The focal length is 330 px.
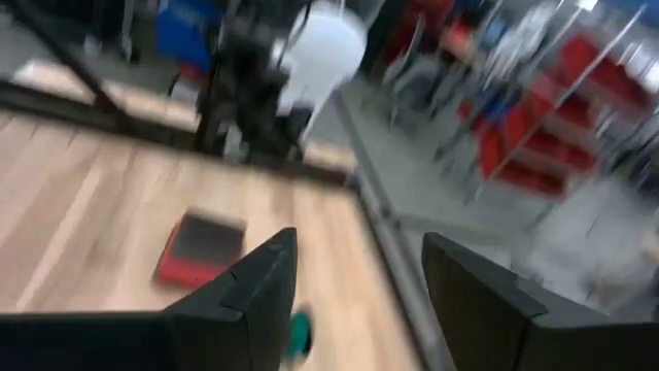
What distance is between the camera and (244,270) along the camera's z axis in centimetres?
7.4

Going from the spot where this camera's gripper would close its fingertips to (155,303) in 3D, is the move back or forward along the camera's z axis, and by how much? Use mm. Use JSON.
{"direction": "forward", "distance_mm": 323}

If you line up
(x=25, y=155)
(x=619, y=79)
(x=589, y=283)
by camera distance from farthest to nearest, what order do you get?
(x=589, y=283) → (x=619, y=79) → (x=25, y=155)

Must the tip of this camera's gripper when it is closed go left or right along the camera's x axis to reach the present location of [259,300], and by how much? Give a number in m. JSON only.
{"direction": "left", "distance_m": 0.025}

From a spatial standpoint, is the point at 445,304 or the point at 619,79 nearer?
the point at 445,304

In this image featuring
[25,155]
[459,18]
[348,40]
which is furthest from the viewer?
[459,18]

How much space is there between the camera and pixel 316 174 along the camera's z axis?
810 millimetres

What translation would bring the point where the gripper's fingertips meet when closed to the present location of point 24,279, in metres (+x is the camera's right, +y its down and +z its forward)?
(-0.371, 0.090, 0.277)

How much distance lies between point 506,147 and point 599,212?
2.653m

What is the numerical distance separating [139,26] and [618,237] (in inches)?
205.64

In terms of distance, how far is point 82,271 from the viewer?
1.381 ft

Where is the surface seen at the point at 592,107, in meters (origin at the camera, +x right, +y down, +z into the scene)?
(2.191, -0.668, 2.766)

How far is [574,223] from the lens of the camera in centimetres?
386.1

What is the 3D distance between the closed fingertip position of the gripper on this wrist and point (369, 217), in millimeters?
678

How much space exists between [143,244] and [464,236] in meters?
2.465

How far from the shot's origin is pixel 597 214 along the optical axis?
435.9cm

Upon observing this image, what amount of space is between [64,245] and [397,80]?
11.996 feet

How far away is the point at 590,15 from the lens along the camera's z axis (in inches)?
98.84

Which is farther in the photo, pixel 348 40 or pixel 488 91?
pixel 488 91

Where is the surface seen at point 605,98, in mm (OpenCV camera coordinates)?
(2184, -707, 2622)

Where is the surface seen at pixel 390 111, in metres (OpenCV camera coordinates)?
(0.695, -0.884, 3.902)

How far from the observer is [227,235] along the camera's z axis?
1.635 ft

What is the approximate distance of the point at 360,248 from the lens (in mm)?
700

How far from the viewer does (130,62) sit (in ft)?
7.139

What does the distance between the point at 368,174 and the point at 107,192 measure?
217.2cm

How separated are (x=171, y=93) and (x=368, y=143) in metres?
1.679

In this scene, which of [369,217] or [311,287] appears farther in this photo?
[369,217]
